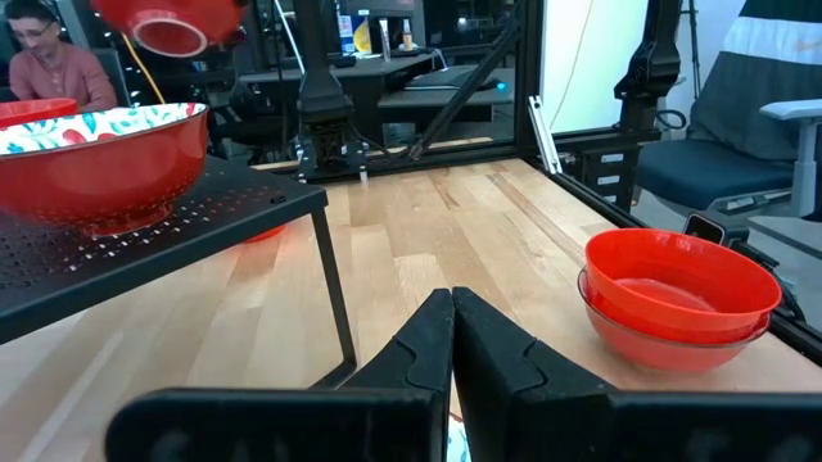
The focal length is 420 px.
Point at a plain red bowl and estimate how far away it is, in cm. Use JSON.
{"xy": [674, 281], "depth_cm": 33.6}
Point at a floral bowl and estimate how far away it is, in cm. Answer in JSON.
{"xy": [98, 167], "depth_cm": 18.9}
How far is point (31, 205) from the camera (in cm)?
19.0
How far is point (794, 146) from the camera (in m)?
1.408
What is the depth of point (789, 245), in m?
2.093
